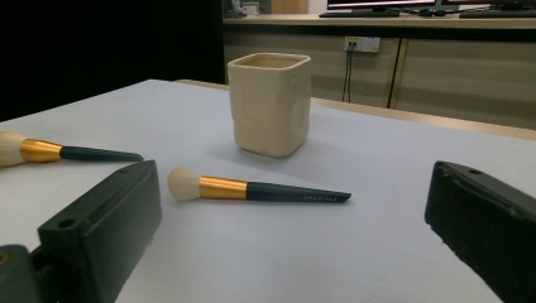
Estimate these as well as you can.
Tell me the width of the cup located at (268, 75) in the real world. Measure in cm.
9.4cm

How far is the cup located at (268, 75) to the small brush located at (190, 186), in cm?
13.6cm

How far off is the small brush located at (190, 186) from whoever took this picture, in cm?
26.1cm

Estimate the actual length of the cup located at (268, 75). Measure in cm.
13.5cm

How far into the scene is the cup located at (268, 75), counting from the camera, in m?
0.283m

